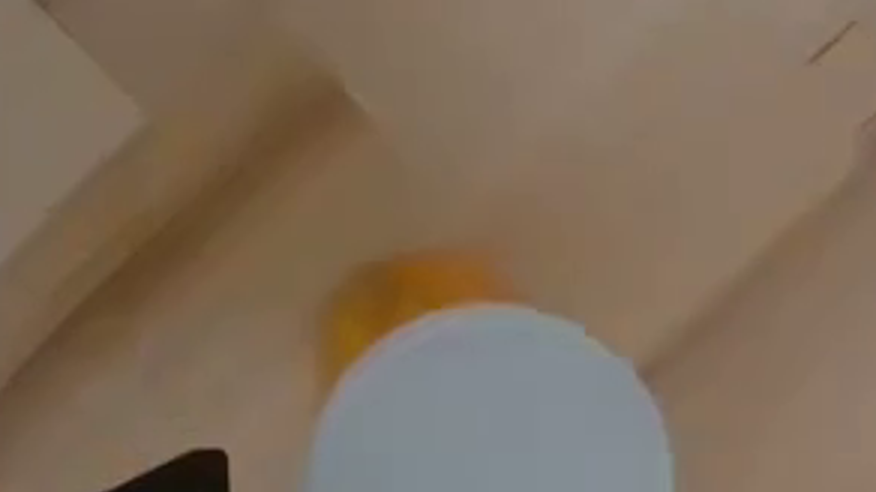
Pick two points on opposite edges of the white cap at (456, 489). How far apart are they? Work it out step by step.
Actual span ≈ 4.3 cm
Endpoints: (307, 489), (673, 489)
Span in the image = 673 - 307 = 366 px
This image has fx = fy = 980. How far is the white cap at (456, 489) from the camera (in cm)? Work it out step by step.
Distance = focal length × actual span / span in the image = 980 × 4.3 / 366 = 11.5 cm
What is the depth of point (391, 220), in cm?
17.0
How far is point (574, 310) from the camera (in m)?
0.181
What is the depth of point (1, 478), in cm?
16.8
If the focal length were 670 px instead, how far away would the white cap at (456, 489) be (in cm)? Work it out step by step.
Distance = focal length × actual span / span in the image = 670 × 4.3 / 366 = 7.9 cm
